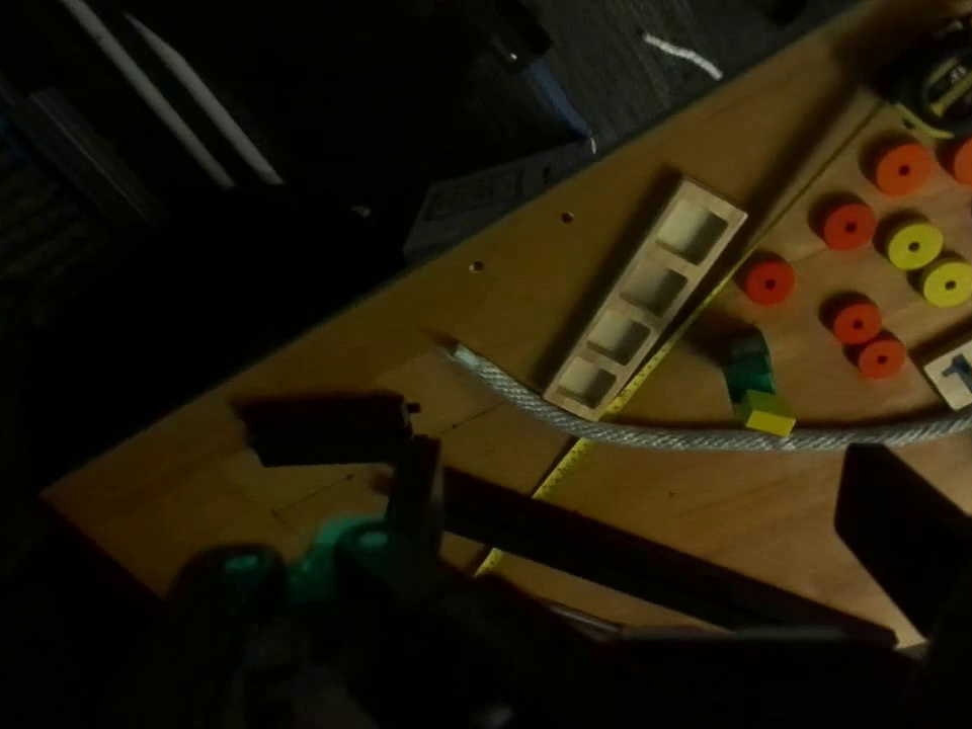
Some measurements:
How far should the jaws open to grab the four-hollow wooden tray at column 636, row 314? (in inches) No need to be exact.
2 in

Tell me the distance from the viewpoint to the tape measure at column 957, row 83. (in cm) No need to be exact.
45 cm

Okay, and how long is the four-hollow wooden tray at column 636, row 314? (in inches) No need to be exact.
9 in

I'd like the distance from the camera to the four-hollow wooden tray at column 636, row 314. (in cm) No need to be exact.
59 cm

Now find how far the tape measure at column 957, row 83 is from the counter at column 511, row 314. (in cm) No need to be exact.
34 cm

